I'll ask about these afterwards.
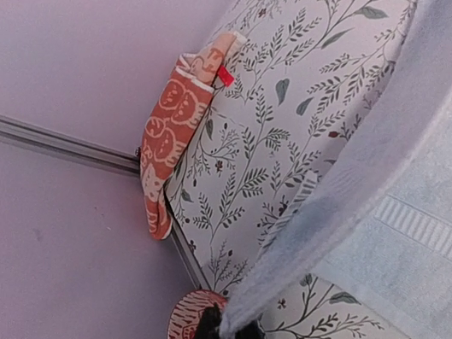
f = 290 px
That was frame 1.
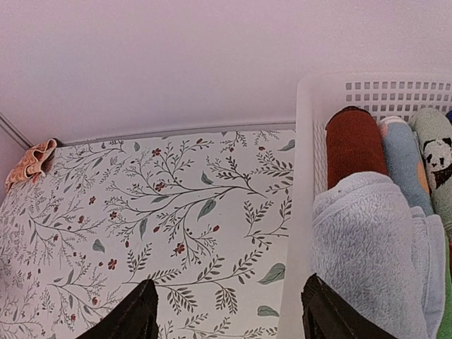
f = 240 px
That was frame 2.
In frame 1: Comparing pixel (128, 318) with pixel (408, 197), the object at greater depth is pixel (128, 318).
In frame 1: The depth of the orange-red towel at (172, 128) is 39.0 centimeters.
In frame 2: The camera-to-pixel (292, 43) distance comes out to 24.5 centimeters.
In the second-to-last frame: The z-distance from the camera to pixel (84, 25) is 36.7 centimeters.
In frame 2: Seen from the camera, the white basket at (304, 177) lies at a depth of 16.2 centimeters.
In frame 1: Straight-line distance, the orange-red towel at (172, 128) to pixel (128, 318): 25.1 centimeters.
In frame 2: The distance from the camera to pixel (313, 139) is 18.4 centimeters.
